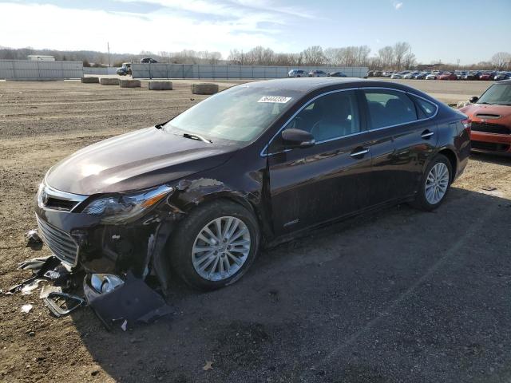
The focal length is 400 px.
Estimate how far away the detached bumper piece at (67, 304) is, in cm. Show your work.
Opposite edges: (44, 303), (86, 303)
Physical span ≈ 34.6 cm
Apparent span = 86 − 44 = 42 px
Distance = focal length × physical span ÷ apparent span = 400 × 34.6 ÷ 42 = 329.5 cm
